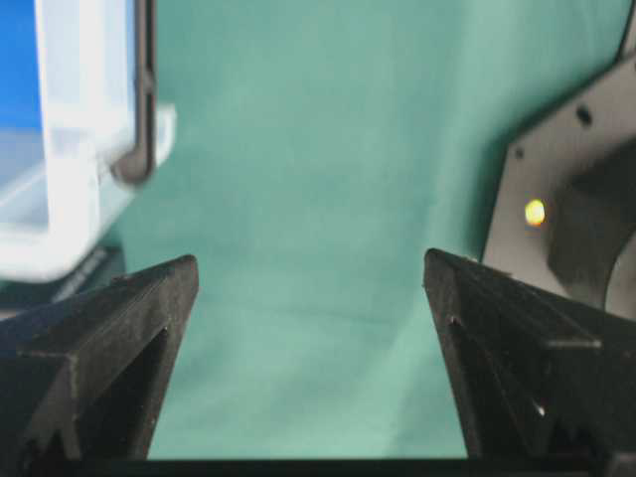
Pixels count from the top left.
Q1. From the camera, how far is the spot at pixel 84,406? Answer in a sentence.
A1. In camera coordinates, the spot at pixel 84,406 has a depth of 10.3 cm.

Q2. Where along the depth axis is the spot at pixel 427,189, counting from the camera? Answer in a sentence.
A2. The spot at pixel 427,189 lies at roughly 39.6 cm from the camera.

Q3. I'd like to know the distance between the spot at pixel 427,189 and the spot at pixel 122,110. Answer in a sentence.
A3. The spot at pixel 427,189 and the spot at pixel 122,110 are 21.3 cm apart.

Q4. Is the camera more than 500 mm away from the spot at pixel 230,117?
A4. No.

